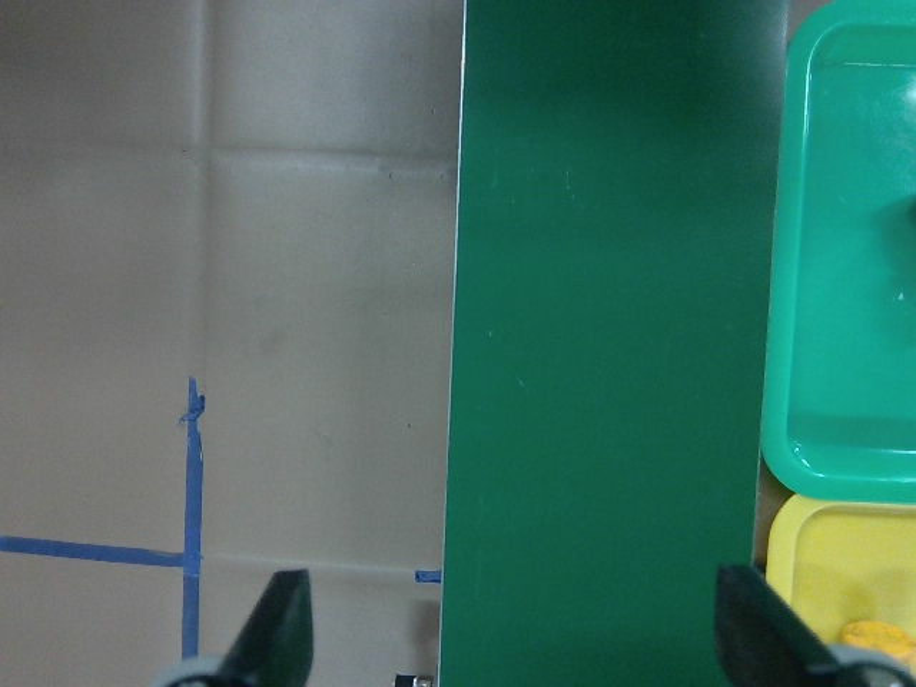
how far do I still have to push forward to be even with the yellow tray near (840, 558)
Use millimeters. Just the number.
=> 215
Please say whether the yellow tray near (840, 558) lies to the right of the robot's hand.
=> yes
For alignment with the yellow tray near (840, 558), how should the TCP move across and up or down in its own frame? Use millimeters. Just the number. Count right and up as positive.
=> (208, -87)
